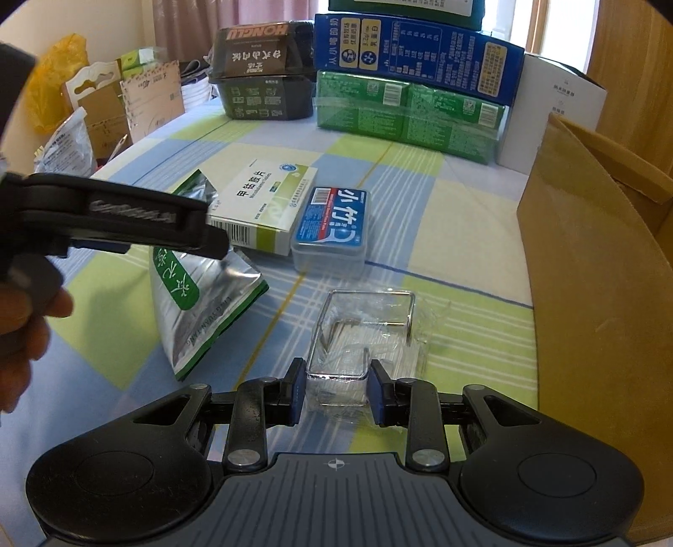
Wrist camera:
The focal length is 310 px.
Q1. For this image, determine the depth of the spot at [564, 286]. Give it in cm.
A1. 17.2 cm.

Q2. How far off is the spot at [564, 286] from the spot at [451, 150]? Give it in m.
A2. Roughly 0.292 m.

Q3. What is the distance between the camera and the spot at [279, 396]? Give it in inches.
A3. 3.9 in, roughly.

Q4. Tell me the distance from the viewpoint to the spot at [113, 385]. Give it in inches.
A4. Roughly 6.7 in from the viewpoint.

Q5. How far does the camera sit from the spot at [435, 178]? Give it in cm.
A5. The depth is 35.2 cm.

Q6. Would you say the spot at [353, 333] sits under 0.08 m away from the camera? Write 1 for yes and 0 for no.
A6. 0

